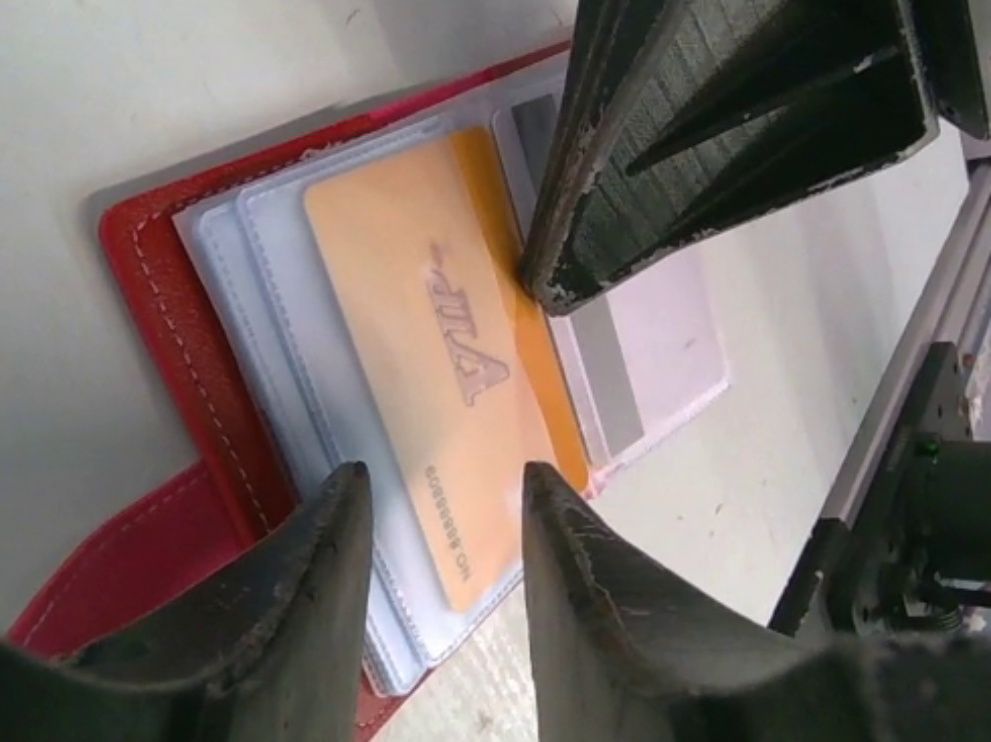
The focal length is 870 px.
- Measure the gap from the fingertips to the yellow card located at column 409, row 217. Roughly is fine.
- 5 cm
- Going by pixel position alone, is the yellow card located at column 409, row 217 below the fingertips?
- no
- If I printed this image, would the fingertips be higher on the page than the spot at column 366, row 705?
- yes
